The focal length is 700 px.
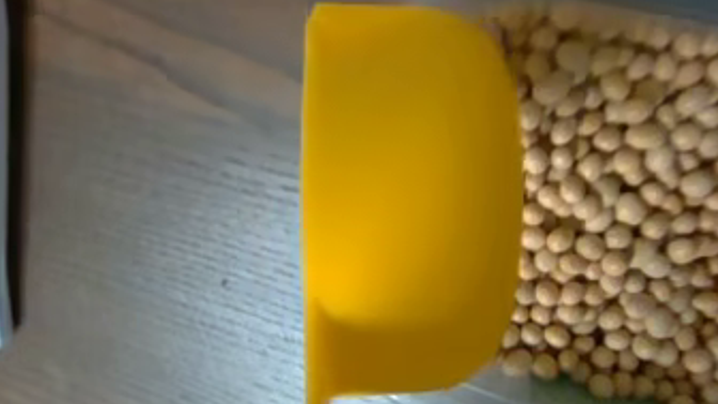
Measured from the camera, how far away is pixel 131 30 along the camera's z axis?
25.0cm

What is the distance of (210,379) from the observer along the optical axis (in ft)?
0.955

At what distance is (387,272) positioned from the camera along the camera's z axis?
95 millimetres

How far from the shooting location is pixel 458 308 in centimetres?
9.8

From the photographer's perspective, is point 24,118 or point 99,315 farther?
point 99,315

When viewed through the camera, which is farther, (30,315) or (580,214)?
(30,315)

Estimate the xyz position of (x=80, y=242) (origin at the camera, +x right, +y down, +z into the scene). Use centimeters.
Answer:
(-11.9, 1.7, 28.6)

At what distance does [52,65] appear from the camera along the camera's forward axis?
0.263 meters

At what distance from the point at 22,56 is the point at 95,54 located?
0.033 meters

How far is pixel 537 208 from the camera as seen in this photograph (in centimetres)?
17.8

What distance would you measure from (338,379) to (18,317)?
269 millimetres

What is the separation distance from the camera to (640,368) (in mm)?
190

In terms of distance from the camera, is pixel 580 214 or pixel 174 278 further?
pixel 174 278

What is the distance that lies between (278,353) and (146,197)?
82 mm

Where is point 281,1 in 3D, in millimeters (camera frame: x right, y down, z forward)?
(-26, -65, 233)

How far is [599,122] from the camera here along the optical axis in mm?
169

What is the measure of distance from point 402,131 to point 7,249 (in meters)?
0.260

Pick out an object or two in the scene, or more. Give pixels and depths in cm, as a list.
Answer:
- yellow scoop [409,216]: 9.6 cm
